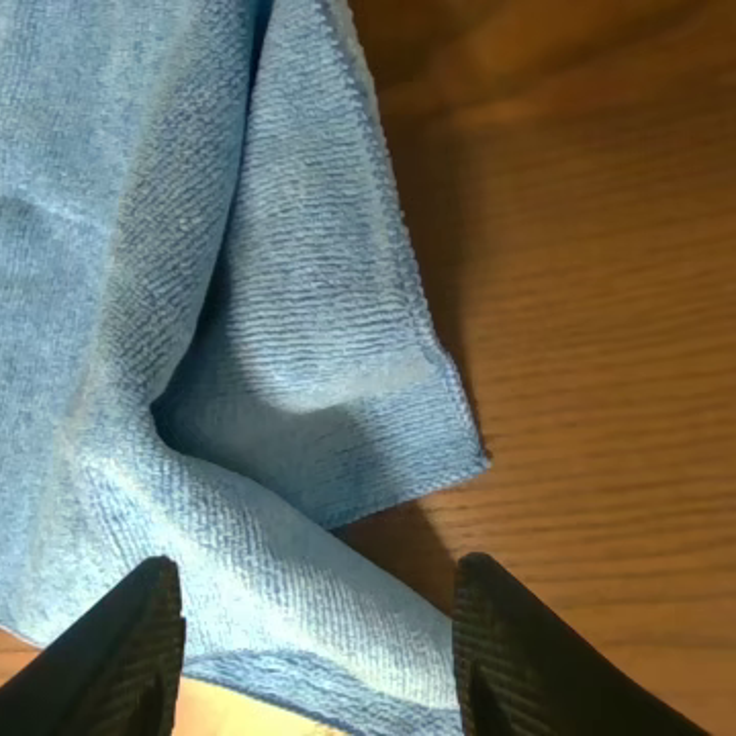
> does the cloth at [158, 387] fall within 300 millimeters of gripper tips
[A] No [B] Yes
B
